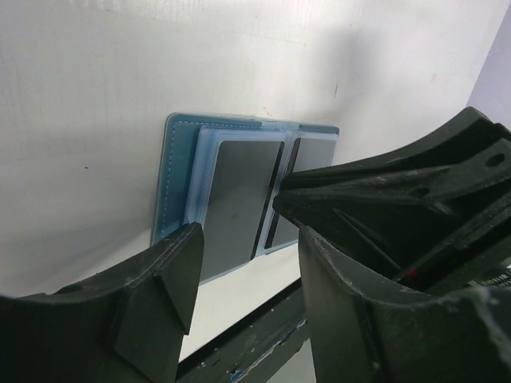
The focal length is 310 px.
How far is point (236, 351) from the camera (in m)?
0.287
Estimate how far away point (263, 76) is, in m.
0.169
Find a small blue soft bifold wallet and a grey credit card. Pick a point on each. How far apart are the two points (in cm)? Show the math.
Small blue soft bifold wallet: pixel (224, 167), depth ≈ 16.3 cm
Grey credit card: pixel (247, 163), depth ≈ 17.7 cm
Offset across the image ≈ 1.2 cm
Depth offset = 17.7 - 16.3 = 1.4 cm
Total distance = √(offset across the image² + depth offset²) = √(1.2² + 1.4²) = 1.8 cm
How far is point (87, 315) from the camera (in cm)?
5.2
